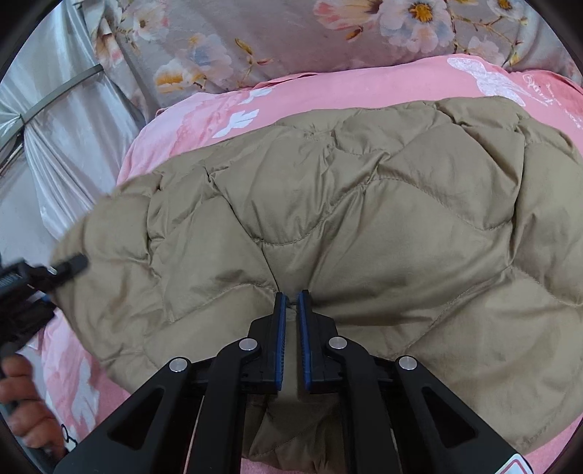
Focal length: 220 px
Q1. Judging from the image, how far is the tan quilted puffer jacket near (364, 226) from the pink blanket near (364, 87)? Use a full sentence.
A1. The tan quilted puffer jacket near (364, 226) and the pink blanket near (364, 87) sit about 39.2 centimetres from each other.

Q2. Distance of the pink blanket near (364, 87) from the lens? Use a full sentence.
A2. The image puts the pink blanket near (364, 87) at a depth of 34.5 centimetres.

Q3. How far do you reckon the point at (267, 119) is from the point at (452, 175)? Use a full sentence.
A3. In the real scene, the point at (267, 119) and the point at (452, 175) are separated by 39.7 centimetres, point to point.

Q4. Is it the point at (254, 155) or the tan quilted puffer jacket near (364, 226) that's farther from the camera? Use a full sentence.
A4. Comparing the point at (254, 155) with the tan quilted puffer jacket near (364, 226), the object at greater depth is the point at (254, 155).

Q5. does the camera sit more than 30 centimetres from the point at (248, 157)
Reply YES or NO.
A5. NO.

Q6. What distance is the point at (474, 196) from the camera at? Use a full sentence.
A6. The distance between the camera and the point at (474, 196) comes out to 9.1 centimetres.

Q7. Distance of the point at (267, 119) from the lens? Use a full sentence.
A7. The z-distance from the camera to the point at (267, 119) is 40.3 centimetres.

